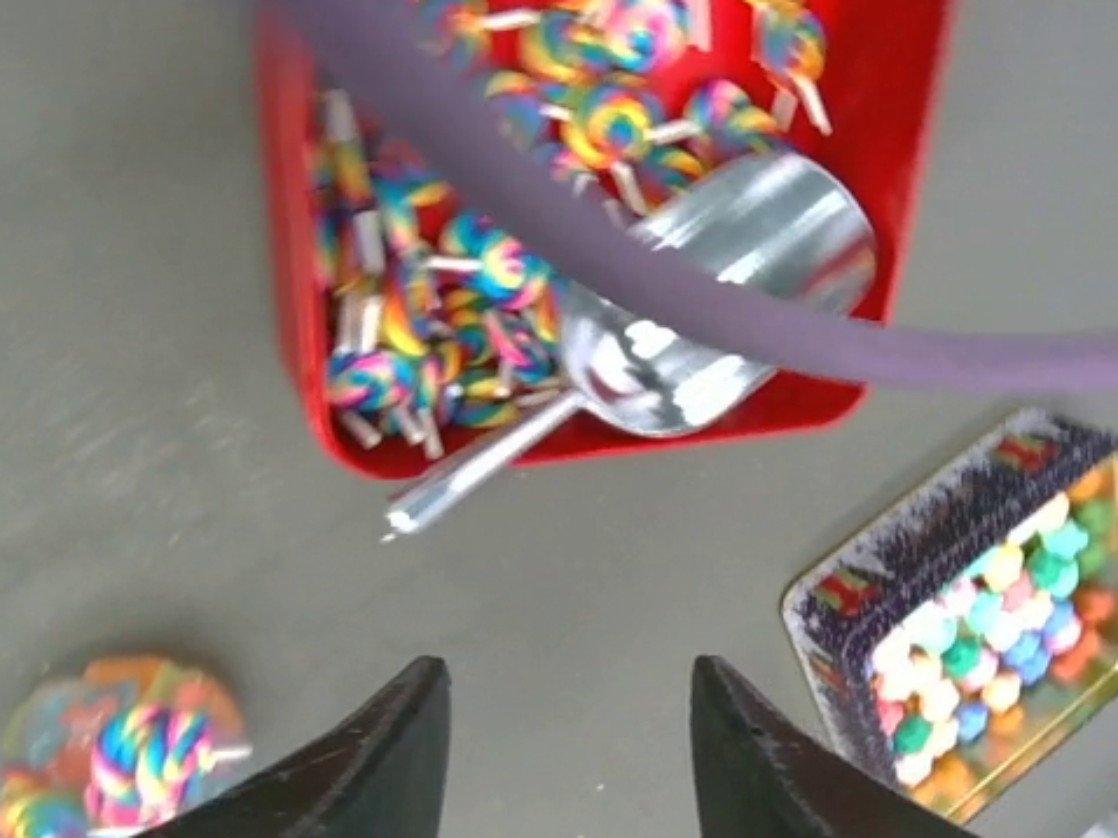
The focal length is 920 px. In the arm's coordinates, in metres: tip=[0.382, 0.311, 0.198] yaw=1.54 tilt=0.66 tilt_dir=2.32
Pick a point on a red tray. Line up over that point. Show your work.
Red tray: pixel (885, 19)
Where the gripper would land: (347, 438)
Gap right in the image: about 0.174 m
Gap up in the image: about 0.111 m
Image right, in the arm's axes = (cos(yaw), sin(yaw)) = (cos(1.54), sin(1.54)) = (0.031, 1.000)
Image up, in the arm's axes = (-sin(yaw), cos(yaw)) = (-1.000, 0.031)
Move = gap right * image right + gap up * image up = 0.174 * (0.031, 1.000) + 0.111 * (-1.000, 0.031) = (-0.106, 0.177) m
New position = tip + move = (0.382, 0.311) + (-0.106, 0.177) = (0.276, 0.488) m
Distance to move = sqrt((-0.106)^2 + 0.177^2) = 0.206 m
Lined up before the move (within 0.02 m)? 0.206 >= 0.02, so no
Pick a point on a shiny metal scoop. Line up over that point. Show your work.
Shiny metal scoop: pixel (770, 221)
Where the gripper would land: (347, 438)
Gap right in the image: about 0.133 m
Gap up in the image: about 0.053 m
Image right, in the arm's axes = (cos(yaw), sin(yaw)) = (cos(1.54), sin(1.54)) = (0.031, 1.000)
Image up, in the arm's axes = (-sin(yaw), cos(yaw)) = (-1.000, 0.031)
Move = gap right * image right + gap up * image up = 0.133 * (0.031, 1.000) + 0.053 * (-1.000, 0.031) = (-0.049, 0.135) m
New position = tip + move = (0.382, 0.311) + (-0.049, 0.135) = (0.333, 0.446) m
Distance to move = sqrt((-0.049)^2 + 0.135^2) = 0.144 m
Lined up before the move (within 0.02 m)? 0.144 >= 0.02, so no
